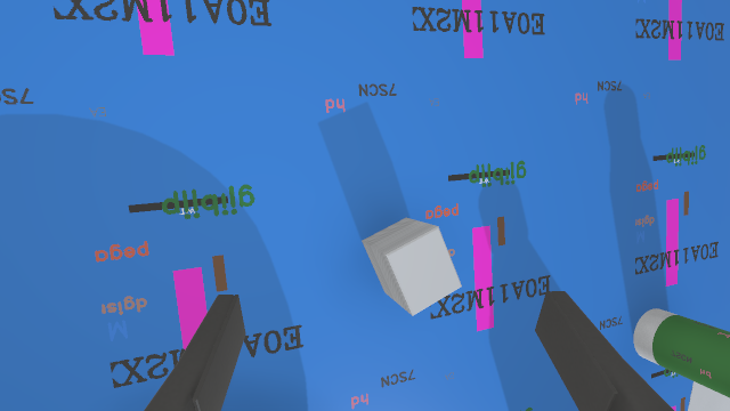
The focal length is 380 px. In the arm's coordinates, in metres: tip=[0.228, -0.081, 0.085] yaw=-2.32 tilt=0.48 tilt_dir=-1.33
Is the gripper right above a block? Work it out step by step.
Block: pixel (412, 264)
Where the gripper would land: (311, 237)
Offset right in the image ≈ 0.044 m
Offset up in the image ≈ -0.009 m
Image right, in the arm's axes = (cos(yaw), sin(yaw)) = (cos(-2.32), sin(-2.32)) = (-0.681, -0.732)
Image up, in the arm's axes = (-sin(yaw), cos(yaw)) = (0.732, -0.681)
Move = offset right × image right + offset up × image up = 0.044 × (-0.681, -0.732) + (-0.009) × (0.732, -0.681) = (-0.037, -0.026) m
Target = tip + move = (0.228, -0.081) + (-0.037, -0.026) = (0.191, -0.107) m
Distance to move = √((-0.037)² + (-0.026)²) = 0.045 m
Lined up (within 0.02 m)? 0.045 ≥ 0.02, so no
